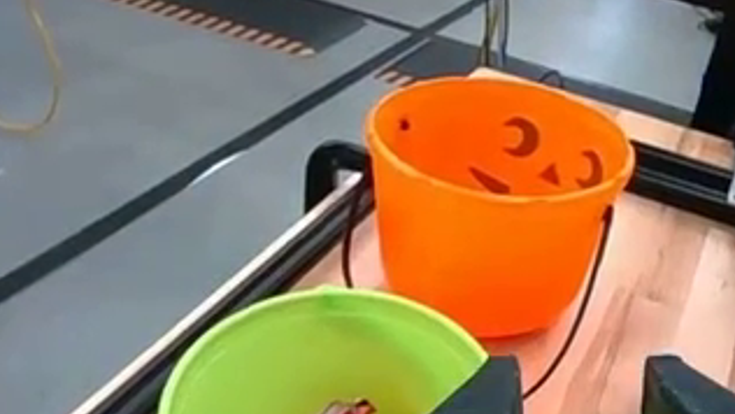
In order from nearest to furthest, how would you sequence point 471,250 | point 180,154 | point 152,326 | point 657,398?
1. point 657,398
2. point 471,250
3. point 152,326
4. point 180,154

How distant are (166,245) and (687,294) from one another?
5.342 ft

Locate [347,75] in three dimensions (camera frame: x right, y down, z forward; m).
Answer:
(-0.058, -0.484, 2.901)

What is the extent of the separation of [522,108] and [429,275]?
0.544 feet

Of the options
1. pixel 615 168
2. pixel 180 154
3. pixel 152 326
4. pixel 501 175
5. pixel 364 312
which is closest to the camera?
pixel 364 312

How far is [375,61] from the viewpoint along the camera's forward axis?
3.040 meters

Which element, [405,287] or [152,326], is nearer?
[405,287]

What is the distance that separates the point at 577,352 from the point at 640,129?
15.35 inches

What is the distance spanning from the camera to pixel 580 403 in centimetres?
47.8

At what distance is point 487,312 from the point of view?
1.627ft

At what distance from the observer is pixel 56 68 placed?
9.296 ft

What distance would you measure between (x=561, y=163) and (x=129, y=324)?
1397 mm

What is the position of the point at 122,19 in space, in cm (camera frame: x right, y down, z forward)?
(-92.6, -72.2, 321.6)

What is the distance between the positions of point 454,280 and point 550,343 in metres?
0.098

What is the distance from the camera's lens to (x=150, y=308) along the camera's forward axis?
1.813 meters

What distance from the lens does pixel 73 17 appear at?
125.93 inches

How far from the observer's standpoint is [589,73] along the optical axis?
3012 mm

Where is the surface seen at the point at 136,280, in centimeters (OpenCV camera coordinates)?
(-53.0, 17.7, 190.1)

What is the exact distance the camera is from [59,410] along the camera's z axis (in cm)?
156.0

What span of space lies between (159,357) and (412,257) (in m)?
0.167

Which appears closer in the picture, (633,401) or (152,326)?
(633,401)

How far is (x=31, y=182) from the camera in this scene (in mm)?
2242

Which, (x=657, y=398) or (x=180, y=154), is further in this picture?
(x=180, y=154)
